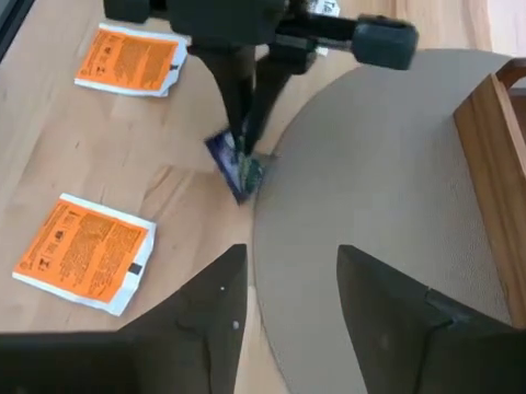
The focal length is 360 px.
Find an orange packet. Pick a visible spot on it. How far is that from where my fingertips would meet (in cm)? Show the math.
Where the fingertips would meet: at (298, 259), depth: about 10.9 cm
Orange packet: at (82, 262), depth: about 23.4 cm
Ahead = object depth - fingertip depth = 23.4 - 10.9 = 12.5 cm
Right of the fingertips: about -13.0 cm
Down from the fingertips: about 2.3 cm
Total distance = sqrt(ahead^2 + right^2 + down^2) = sqrt(12.5^2 + (-13.0)^2 + 2.3^2) = 18.2 cm
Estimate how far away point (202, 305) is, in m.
0.067
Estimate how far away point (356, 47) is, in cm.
18.6
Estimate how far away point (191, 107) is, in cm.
28.8
